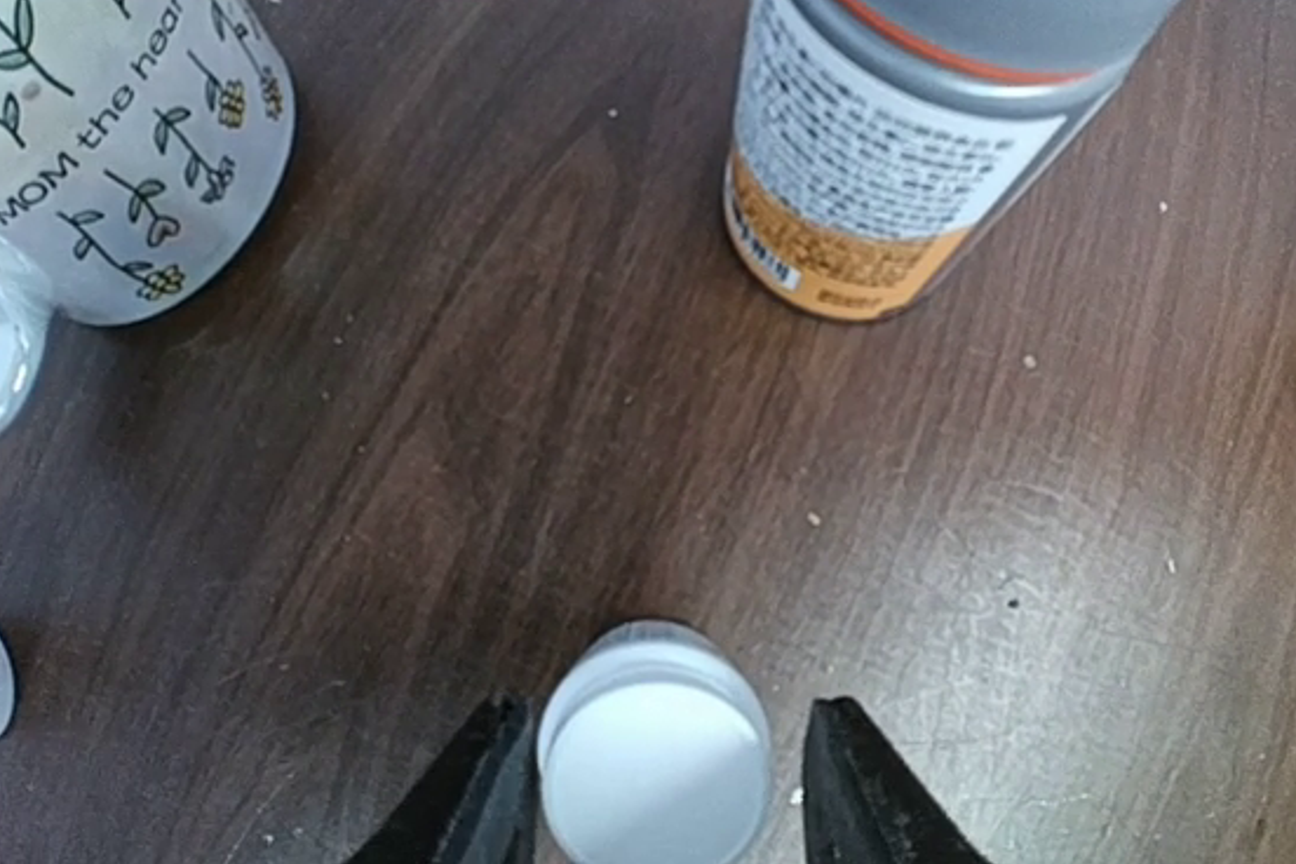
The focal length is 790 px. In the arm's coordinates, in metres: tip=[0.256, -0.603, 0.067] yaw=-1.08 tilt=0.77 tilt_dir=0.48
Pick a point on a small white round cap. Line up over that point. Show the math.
Small white round cap: at (658, 764)
Where the gripper would land: (672, 737)
Offset right in the picture ≈ -0.002 m
Offset up in the picture ≈ -0.002 m
Picture right, in the arm's axes = (cos(yaw), sin(yaw)) = (cos(-1.08), sin(-1.08)) = (0.471, -0.882)
Picture up, in the arm's axes = (-sin(yaw), cos(yaw)) = (0.882, 0.471)
Move = offset right * picture right + offset up * picture up = -0.002 * (0.471, -0.882) + (-0.002) * (0.882, 0.471) = (-0.003, 0.001) m
Target = tip + move = (0.256, -0.603) + (-0.003, 0.001) = (0.253, -0.602) m
Length of the move = sqrt((-0.003)^2 + 0.001^2) = 0.003 m
Already lined up (within 0.02 m)? 0.003 < 0.02, so yes
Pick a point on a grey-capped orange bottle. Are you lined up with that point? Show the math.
Grey-capped orange bottle: at (947, 48)
Where the gripper would land: (672, 737)
Offset right in the picture ≈ 0.027 m
Offset up in the picture ≈ 0.071 m
Picture right, in the arm's axes = (cos(yaw), sin(yaw)) = (cos(-1.08), sin(-1.08)) = (0.471, -0.882)
Picture up, in the arm's axes = (-sin(yaw), cos(yaw)) = (0.882, 0.471)
Move = offset right * picture right + offset up * picture up = 0.027 * (0.471, -0.882) + 0.071 * (0.882, 0.471) = (0.075, 0.010) m
Target = tip + move = (0.256, -0.603) + (0.075, 0.010) = (0.331, -0.593) m
Length of the move = sqrt(0.075^2 + 0.010^2) = 0.076 m
Lined up (within 0.02 m)? 0.076 >= 0.02, so no
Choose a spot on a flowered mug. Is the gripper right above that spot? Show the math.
Flowered mug: at (55, 92)
Where the gripper would land: (672, 737)
Offset right in the picture ≈ -0.097 m
Offset up in the picture ≈ 0.084 m
Picture right, in the arm's axes = (cos(yaw), sin(yaw)) = (cos(-1.08), sin(-1.08)) = (0.471, -0.882)
Picture up, in the arm's axes = (-sin(yaw), cos(yaw)) = (0.882, 0.471)
Move = offset right * picture right + offset up * picture up = -0.097 * (0.471, -0.882) + 0.084 * (0.882, 0.471) = (0.028, 0.125) m
Target = tip + move = (0.256, -0.603) + (0.028, 0.125) = (0.284, -0.478) m
Length of the move = sqrt(0.028^2 + 0.125^2) = 0.128 m
Lined up (within 0.02 m)? 0.128 >= 0.02, so no
